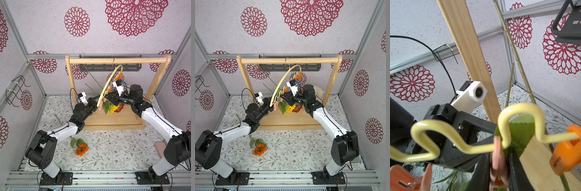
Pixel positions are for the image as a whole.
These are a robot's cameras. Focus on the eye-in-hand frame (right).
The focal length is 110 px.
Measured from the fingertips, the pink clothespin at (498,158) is 0.015 metres away.
